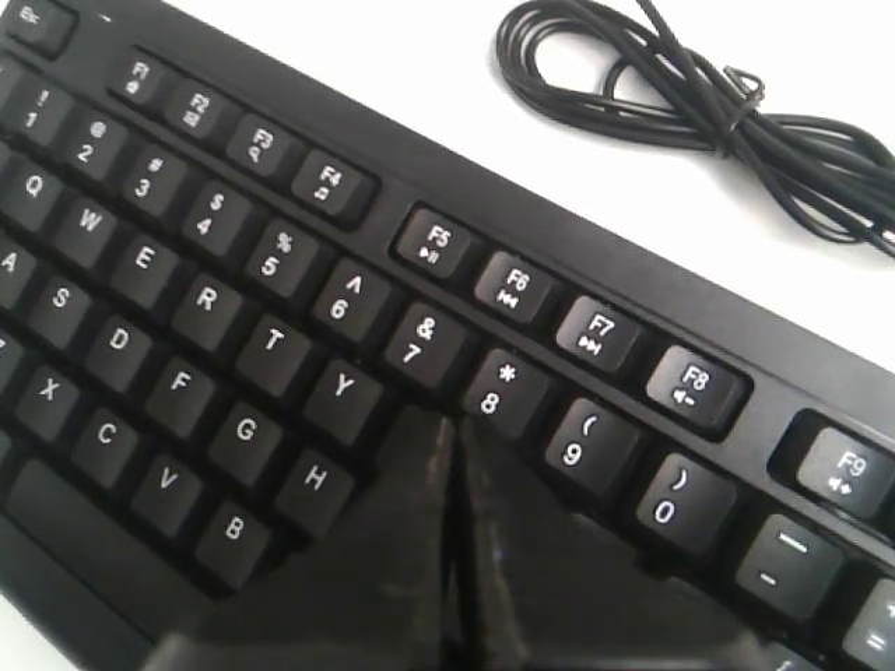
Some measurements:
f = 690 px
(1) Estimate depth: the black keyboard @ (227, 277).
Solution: The depth is 15.7 centimeters.
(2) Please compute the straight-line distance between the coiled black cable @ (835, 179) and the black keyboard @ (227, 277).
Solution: I'd say 13.0 centimeters.
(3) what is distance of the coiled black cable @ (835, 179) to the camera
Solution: About 13.9 centimeters from the camera.
